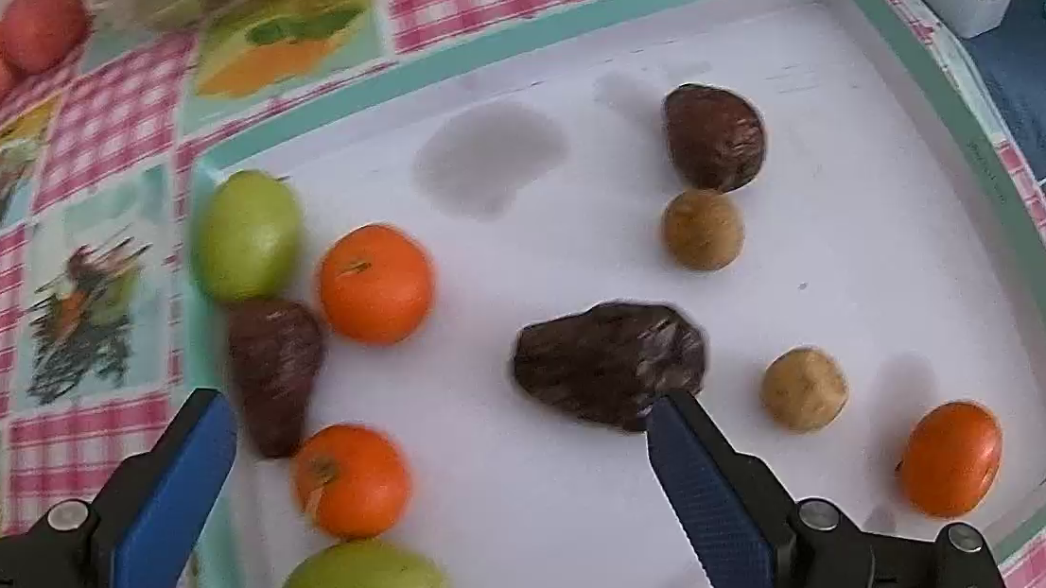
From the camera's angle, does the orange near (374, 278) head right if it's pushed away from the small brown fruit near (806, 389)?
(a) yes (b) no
b
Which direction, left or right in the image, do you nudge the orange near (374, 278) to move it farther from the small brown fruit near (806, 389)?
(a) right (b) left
b
